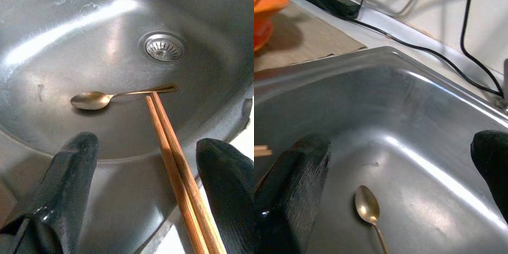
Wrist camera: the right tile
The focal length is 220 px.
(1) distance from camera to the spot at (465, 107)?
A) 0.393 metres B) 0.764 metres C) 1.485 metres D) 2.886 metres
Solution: A
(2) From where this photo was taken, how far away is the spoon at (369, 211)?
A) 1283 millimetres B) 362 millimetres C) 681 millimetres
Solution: B
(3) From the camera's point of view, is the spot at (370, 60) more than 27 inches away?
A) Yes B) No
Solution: B
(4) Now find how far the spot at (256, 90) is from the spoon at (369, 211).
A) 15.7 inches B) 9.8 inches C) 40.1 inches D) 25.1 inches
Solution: B
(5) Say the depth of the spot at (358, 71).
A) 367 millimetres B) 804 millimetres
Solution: A
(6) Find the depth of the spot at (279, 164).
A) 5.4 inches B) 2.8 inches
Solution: B
